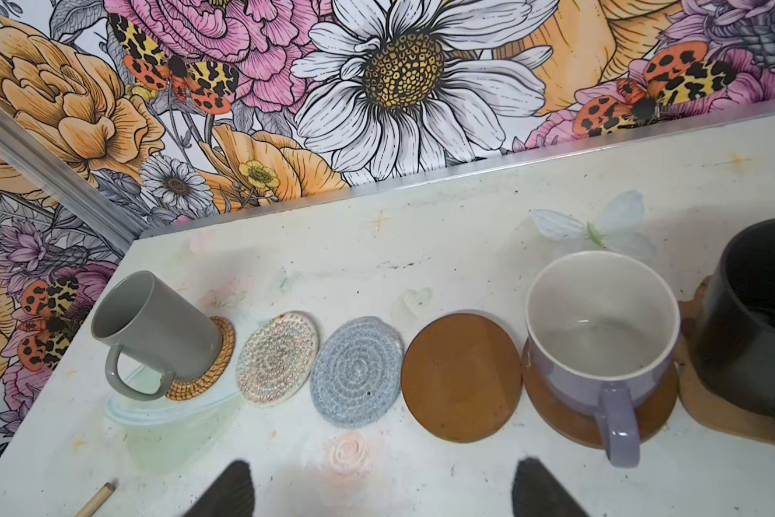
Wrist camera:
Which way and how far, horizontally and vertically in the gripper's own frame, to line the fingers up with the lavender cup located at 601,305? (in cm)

The sideways and vertical offset from the gripper's axis to the lavender cup located at 601,305 is 17.6 centimetres to the right and 8.3 centimetres down.

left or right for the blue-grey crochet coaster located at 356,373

left

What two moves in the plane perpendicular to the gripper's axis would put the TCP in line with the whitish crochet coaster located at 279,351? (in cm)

In the gripper frame, pointing the fingers straight at the whitish crochet coaster located at 279,351 calls for a shift of 11.5 centimetres to the left and 20.7 centimetres down.

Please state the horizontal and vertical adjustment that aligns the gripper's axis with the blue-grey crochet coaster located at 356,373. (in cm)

The alignment correction needed for the blue-grey crochet coaster located at 356,373 in gripper coordinates is 2.3 centimetres to the left and 19.0 centimetres down.

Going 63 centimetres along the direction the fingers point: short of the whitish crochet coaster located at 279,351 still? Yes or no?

no

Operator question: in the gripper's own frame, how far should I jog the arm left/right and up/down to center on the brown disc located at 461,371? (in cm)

The alignment correction needed for the brown disc located at 461,371 in gripper coordinates is 7.4 centimetres to the right and 15.7 centimetres down.

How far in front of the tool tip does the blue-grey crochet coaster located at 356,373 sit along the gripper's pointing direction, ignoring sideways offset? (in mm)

244 millimetres along the approach axis.

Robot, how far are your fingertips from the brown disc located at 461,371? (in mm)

About 272 millimetres from the brown disc located at 461,371.

